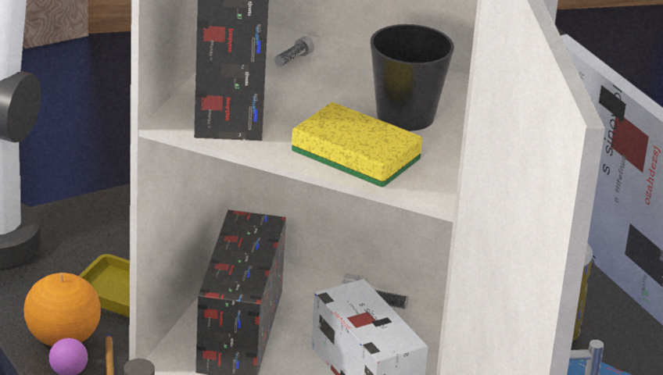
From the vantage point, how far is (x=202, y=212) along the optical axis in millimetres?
2158

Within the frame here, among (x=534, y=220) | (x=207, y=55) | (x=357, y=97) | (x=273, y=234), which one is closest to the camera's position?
(x=534, y=220)

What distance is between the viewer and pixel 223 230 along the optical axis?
214.3 centimetres

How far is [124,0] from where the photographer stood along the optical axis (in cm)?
456.9

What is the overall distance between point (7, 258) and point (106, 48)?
234.1 centimetres

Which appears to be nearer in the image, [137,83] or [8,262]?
[137,83]

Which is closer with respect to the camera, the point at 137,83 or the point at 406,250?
the point at 137,83

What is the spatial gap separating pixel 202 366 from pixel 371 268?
0.251m

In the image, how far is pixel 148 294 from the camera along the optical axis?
207.2 cm

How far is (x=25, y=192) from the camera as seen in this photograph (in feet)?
13.189

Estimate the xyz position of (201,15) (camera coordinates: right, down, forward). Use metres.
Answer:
(-0.120, -0.159, 1.855)

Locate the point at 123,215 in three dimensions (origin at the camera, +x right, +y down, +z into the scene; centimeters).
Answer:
(-24.4, 3.3, 235.1)

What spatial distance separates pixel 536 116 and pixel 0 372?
2157 mm

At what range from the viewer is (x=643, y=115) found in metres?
2.351

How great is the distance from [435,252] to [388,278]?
0.234 ft

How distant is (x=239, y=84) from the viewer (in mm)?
1895

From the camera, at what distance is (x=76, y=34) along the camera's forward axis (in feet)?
14.959

